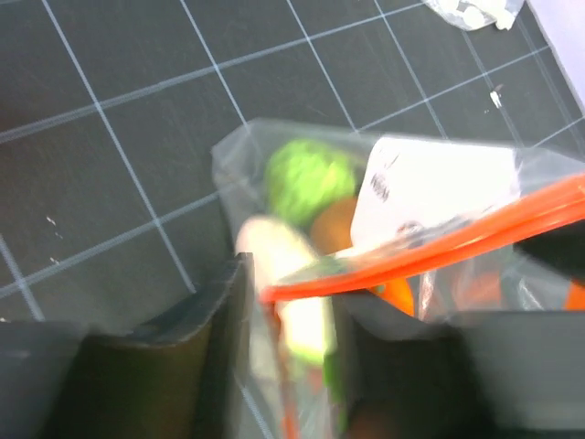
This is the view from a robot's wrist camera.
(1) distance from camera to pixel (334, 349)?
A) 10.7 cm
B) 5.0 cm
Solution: A
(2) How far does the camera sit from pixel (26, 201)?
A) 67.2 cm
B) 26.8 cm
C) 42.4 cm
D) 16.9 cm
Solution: B
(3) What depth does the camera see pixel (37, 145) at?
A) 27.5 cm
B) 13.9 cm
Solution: A
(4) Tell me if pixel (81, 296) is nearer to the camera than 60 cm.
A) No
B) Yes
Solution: B
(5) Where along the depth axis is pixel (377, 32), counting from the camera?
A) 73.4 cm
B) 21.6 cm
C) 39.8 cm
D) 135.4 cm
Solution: C
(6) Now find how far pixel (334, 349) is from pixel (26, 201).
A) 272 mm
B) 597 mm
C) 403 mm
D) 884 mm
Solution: A
